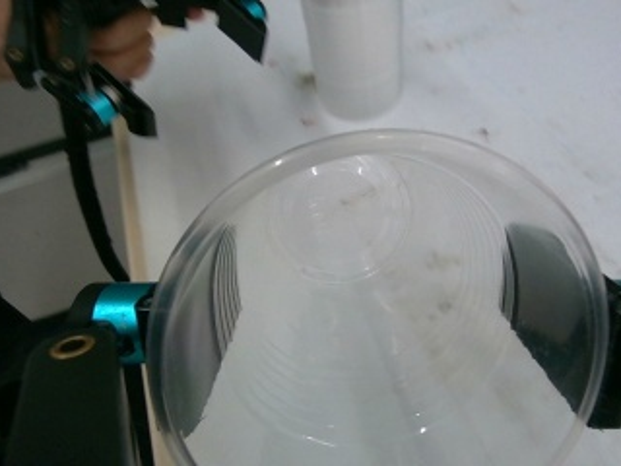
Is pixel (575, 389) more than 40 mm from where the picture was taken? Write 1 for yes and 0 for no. 1
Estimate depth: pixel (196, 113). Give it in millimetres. 375 mm
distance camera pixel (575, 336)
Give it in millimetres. 82 mm
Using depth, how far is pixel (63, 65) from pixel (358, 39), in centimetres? 17.8 cm
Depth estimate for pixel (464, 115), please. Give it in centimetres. 31.9 cm
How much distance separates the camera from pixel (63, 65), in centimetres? 20.5 cm
